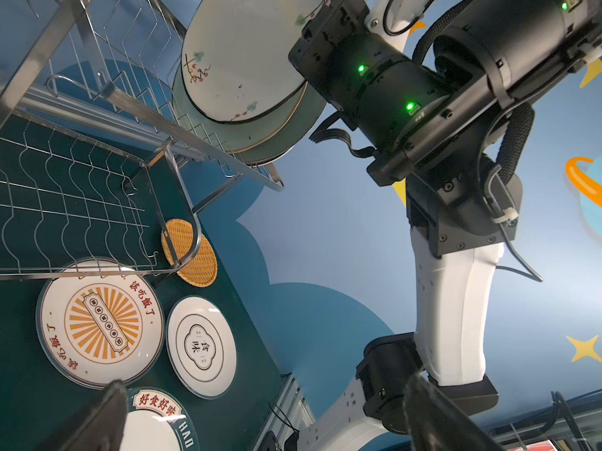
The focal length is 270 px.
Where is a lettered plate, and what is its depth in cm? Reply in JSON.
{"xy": [99, 319], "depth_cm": 42.6}
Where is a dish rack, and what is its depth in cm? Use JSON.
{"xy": [50, 193], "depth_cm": 44.5}
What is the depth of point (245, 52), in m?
0.35
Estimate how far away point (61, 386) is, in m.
0.35
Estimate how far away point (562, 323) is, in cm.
59.4
